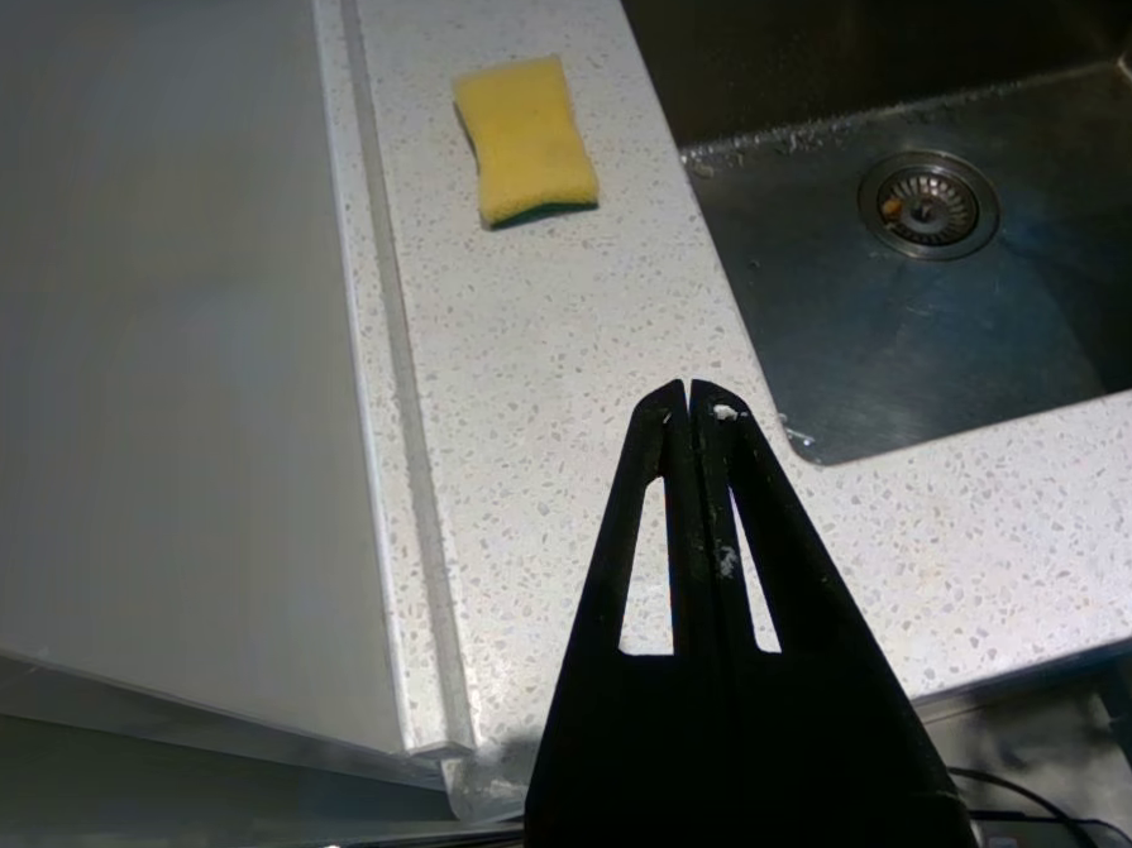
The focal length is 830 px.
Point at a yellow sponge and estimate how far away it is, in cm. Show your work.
Position in the image: (512, 99)
Edge pixels: (474, 151), (576, 128)
Size in pixels = sqrt((576 - 474)**2 + (151 - 128)**2) = 105 px
True size ~ 4.7 cm
Depth = focal length * true size / size in pixels = 830 * 4.7 / 105 = 37.2 cm
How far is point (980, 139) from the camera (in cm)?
72.3
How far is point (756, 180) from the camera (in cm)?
72.2
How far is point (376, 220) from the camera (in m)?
0.369
